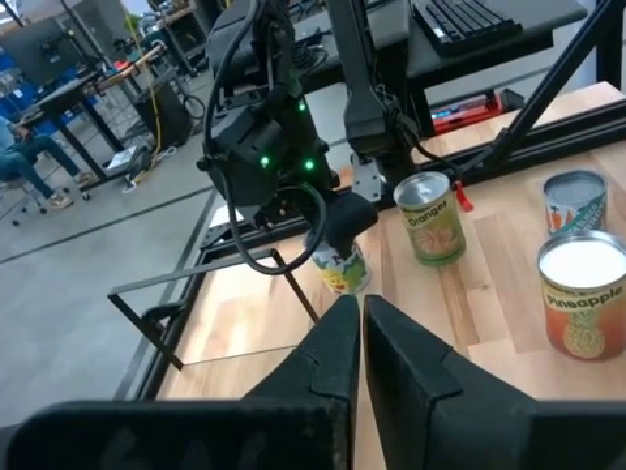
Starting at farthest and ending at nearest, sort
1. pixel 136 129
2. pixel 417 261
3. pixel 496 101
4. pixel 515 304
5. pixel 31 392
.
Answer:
pixel 136 129 > pixel 31 392 > pixel 496 101 > pixel 417 261 > pixel 515 304

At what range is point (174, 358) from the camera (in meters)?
0.525

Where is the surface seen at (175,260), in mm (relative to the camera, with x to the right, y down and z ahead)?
(-890, 165, 2752)

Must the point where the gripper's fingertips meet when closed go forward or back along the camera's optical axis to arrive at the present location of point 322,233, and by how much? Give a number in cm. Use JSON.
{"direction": "forward", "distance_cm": 30.3}

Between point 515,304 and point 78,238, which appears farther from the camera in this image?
point 78,238

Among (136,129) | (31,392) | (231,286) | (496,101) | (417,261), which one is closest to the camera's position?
(417,261)

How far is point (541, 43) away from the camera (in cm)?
85.2

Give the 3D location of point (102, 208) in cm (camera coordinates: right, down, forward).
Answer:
(-203.6, -25.8, 411.5)

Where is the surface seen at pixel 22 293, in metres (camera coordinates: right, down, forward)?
(-2.289, 0.458, 3.348)

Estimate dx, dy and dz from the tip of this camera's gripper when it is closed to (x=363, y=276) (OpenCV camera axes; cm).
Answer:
(5.4, 3.4, 44.8)

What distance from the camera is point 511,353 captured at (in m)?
0.410

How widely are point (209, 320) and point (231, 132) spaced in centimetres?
36.8

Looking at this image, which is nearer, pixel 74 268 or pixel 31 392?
pixel 31 392

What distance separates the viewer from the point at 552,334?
1.259 feet

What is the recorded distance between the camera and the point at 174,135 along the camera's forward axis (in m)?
4.593

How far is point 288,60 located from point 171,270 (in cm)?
249.0

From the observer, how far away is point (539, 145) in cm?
61.4

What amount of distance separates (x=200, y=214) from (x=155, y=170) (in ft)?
4.943

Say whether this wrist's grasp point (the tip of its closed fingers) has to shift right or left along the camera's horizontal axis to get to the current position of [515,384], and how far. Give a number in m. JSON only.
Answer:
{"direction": "right", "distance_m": 0.176}

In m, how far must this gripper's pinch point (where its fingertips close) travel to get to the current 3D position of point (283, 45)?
0.335

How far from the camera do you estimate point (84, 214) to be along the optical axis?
164.97 inches

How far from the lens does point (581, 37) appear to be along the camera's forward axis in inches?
20.10

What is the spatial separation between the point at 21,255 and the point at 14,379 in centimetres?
201.6

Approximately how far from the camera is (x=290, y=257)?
0.684 meters

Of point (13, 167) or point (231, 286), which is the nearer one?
point (231, 286)

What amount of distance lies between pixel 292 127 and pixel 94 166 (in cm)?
458.5

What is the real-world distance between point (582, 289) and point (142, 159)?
452.4 cm
